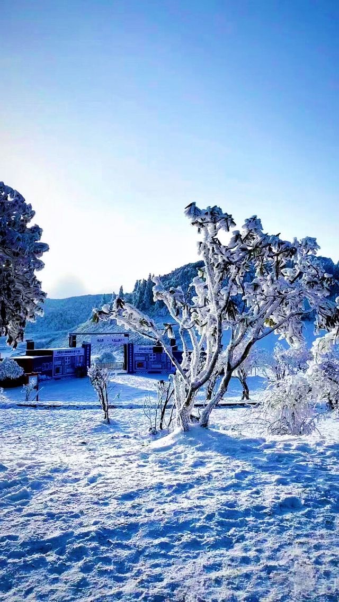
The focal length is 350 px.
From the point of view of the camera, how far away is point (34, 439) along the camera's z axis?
10.9m

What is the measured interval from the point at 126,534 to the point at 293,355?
21.6 metres

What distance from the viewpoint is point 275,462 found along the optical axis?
5.87 meters

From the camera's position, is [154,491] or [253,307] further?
[253,307]

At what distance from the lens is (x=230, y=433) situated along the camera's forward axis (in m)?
8.12

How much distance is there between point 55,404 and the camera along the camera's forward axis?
17688mm

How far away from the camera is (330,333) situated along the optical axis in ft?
26.6

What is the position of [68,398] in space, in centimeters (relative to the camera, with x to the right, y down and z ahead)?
(-615, 594, 2106)

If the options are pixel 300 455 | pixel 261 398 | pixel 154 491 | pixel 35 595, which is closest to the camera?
pixel 35 595

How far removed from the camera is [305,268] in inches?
308

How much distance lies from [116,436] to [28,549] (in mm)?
7645

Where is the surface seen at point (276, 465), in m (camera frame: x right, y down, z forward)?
(1.77, 2.71, 5.69)

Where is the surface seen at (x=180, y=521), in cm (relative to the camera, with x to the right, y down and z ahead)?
(13, 258, 404)

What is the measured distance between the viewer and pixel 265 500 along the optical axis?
4.47 m

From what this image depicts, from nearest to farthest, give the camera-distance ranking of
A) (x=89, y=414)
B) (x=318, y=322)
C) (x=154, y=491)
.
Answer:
(x=154, y=491)
(x=318, y=322)
(x=89, y=414)

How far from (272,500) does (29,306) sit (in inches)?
188

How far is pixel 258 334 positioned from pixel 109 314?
3629mm

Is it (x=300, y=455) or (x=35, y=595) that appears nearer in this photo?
(x=35, y=595)

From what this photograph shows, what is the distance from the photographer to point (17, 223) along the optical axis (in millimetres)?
5512

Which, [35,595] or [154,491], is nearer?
[35,595]

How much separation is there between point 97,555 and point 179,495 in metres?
1.58

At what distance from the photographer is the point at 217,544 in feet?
11.7

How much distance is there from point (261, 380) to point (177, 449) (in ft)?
80.4
